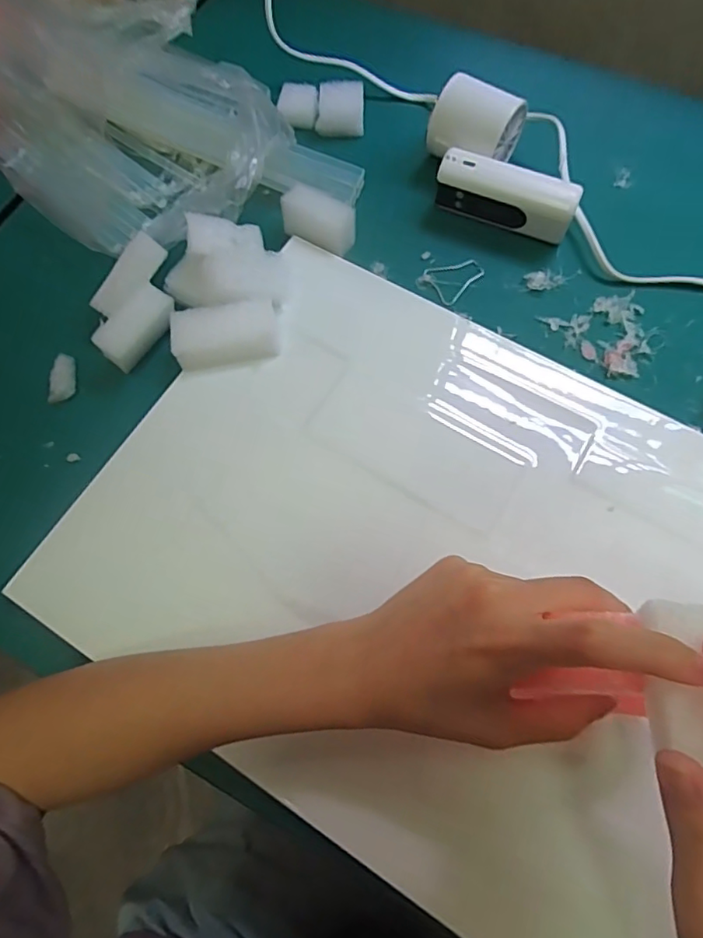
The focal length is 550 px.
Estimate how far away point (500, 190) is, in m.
0.37
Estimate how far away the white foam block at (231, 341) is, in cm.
35.4
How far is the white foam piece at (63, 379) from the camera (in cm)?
36.6
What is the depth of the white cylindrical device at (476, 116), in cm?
39.4
